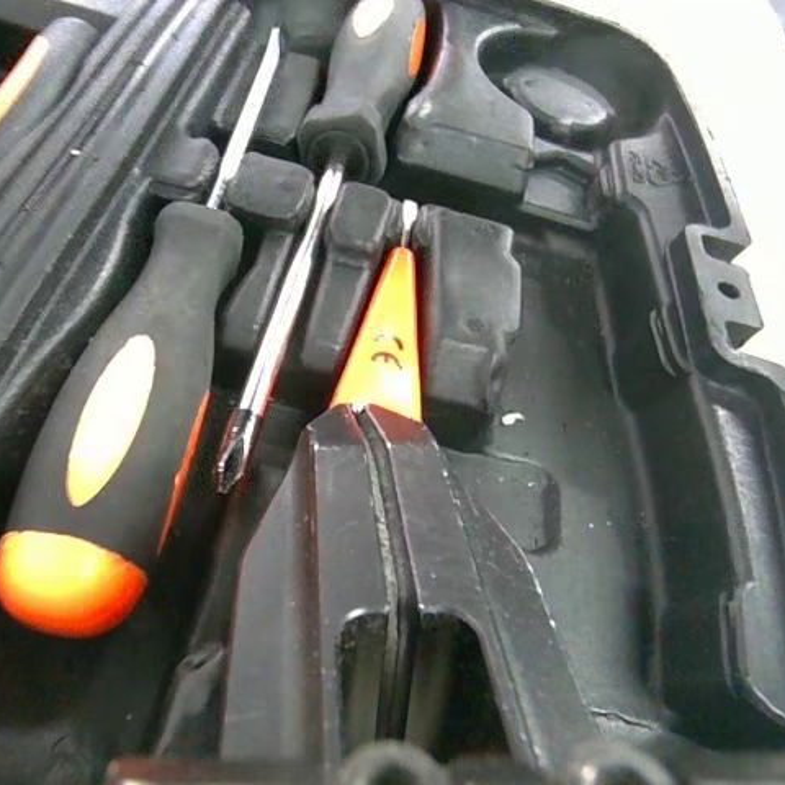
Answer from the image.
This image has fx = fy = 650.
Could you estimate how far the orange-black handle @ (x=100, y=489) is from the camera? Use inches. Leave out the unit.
3.5
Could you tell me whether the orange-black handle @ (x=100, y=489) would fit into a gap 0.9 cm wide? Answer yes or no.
No
